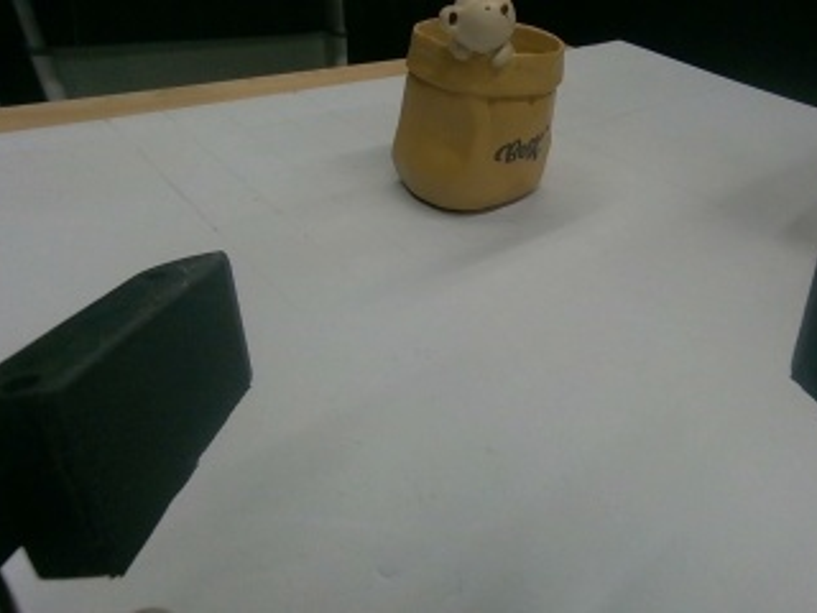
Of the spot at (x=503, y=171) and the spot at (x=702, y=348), the spot at (x=503, y=171) is higher.
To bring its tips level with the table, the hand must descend 3.1 inches.
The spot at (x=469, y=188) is 0.6 inches above the table.
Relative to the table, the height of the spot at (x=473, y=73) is 2.7 inches.
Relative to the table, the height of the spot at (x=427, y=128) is 1.5 inches.
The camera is 5.5 inches above the table.
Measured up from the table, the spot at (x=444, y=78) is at 2.5 inches.
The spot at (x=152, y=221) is 0.0 inches above the table.
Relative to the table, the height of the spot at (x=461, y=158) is 1.2 inches.
